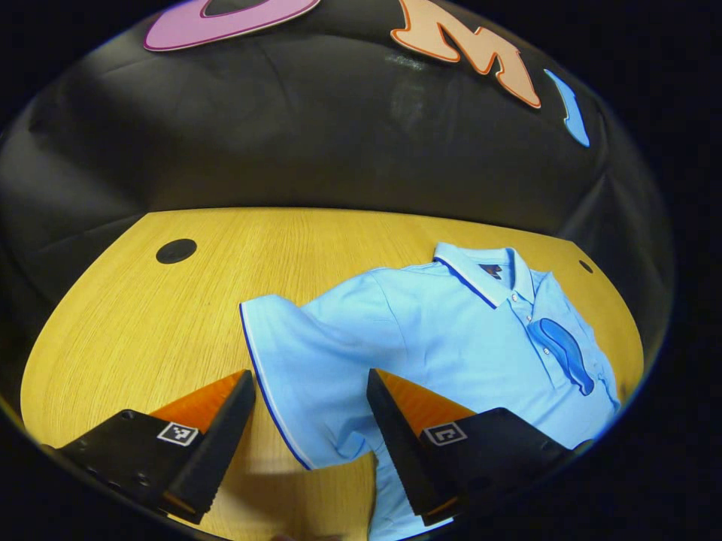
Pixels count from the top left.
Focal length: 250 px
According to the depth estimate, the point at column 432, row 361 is 16.7cm from the camera.
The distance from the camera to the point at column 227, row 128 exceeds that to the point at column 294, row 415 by 12.2cm.
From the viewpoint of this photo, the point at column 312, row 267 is 24.9cm away.
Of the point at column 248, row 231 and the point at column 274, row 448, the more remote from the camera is the point at column 248, row 231.
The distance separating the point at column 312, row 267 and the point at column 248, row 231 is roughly 11.5cm.
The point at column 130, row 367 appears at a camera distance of 10.0cm.
